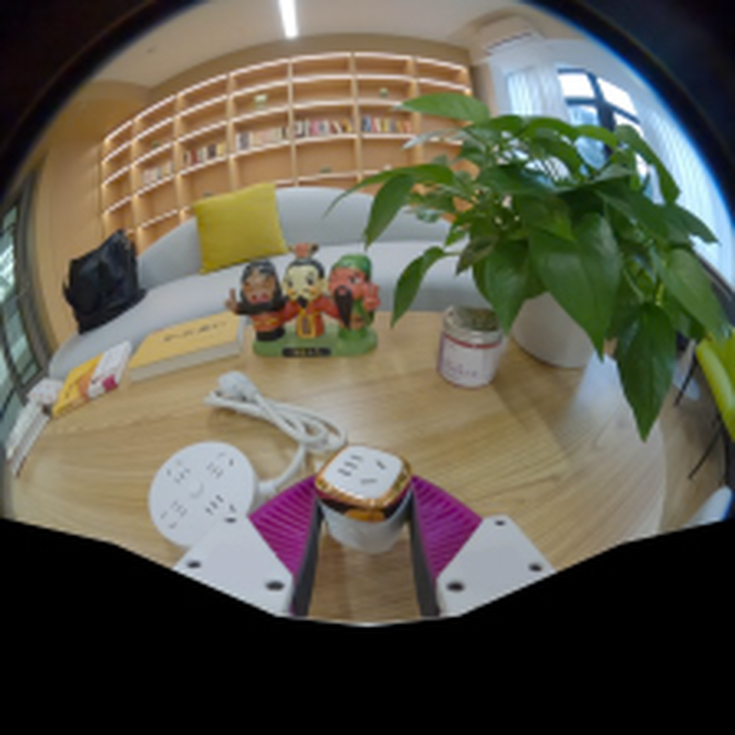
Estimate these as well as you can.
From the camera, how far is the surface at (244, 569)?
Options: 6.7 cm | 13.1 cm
6.7 cm
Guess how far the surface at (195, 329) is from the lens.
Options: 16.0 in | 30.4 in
16.0 in
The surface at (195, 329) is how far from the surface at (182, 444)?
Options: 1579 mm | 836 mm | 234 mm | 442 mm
234 mm
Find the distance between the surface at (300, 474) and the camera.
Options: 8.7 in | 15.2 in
8.7 in
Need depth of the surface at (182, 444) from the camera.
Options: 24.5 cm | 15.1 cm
24.5 cm
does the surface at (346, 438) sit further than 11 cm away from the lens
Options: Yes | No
Yes
